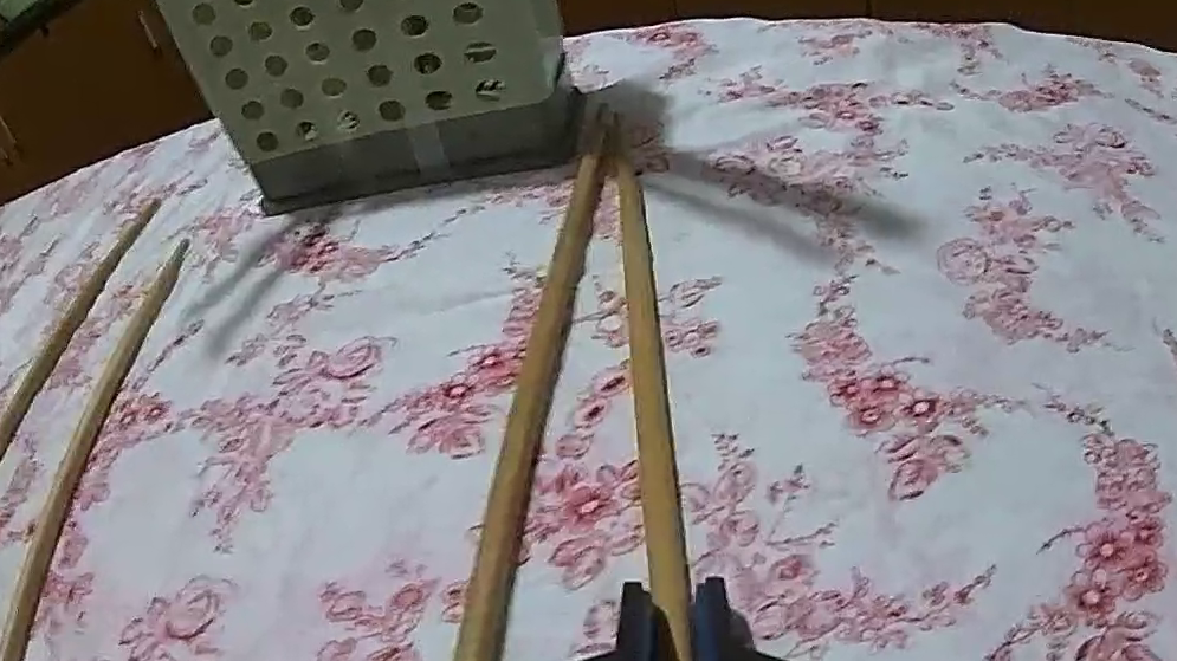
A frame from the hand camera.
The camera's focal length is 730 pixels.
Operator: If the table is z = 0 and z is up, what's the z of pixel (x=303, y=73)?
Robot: 55 millimetres
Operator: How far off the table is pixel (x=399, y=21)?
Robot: 64 millimetres
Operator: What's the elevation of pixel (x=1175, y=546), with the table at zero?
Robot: 0 millimetres
